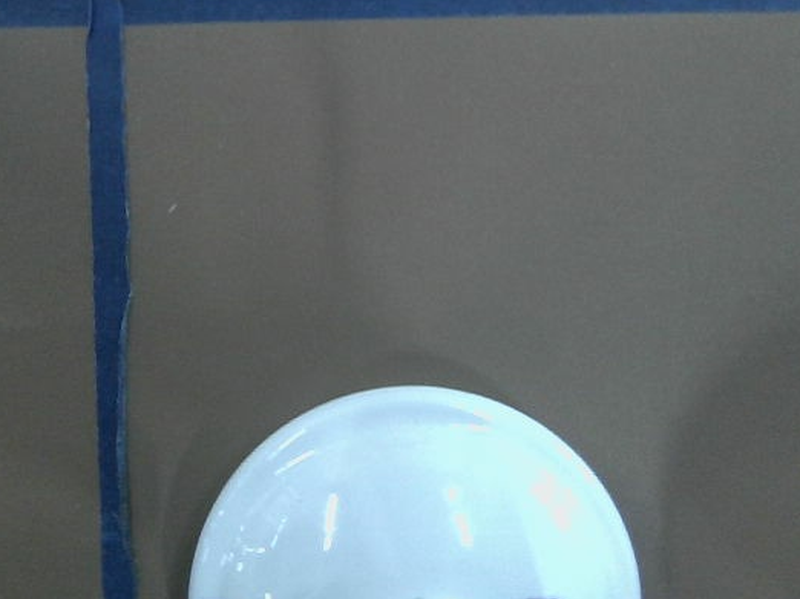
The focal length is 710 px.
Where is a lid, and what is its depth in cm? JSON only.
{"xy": [419, 504], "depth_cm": 17.6}
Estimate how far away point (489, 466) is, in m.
0.175
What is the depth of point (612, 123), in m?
0.179
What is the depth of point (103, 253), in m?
0.183
